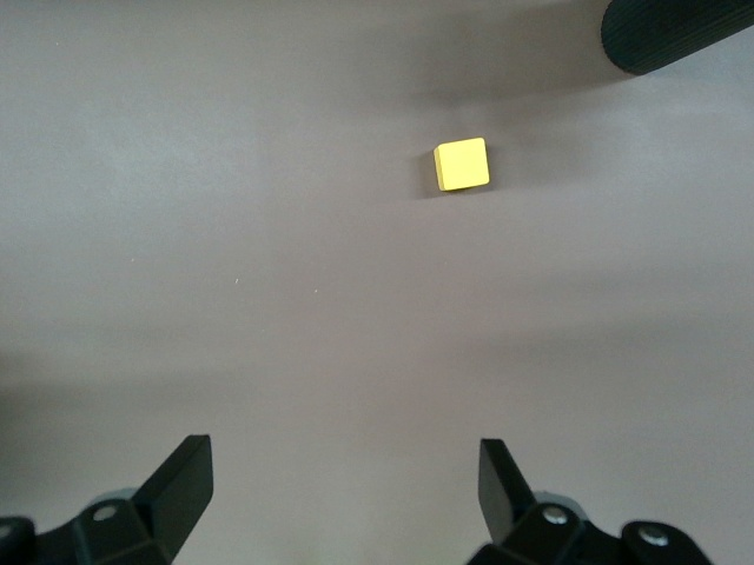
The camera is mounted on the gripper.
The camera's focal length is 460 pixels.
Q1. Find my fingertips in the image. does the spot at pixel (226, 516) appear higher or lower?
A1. The spot at pixel (226, 516) is lower in the image.

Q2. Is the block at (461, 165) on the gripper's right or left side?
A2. The block at (461, 165)? right.

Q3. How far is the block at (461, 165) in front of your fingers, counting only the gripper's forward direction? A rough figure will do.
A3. Something like 14 inches.

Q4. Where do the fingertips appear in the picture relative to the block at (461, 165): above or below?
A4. In the picture, the fingertips are below the block at (461, 165).

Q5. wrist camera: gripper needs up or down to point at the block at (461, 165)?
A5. Head up to aim at the block at (461, 165).

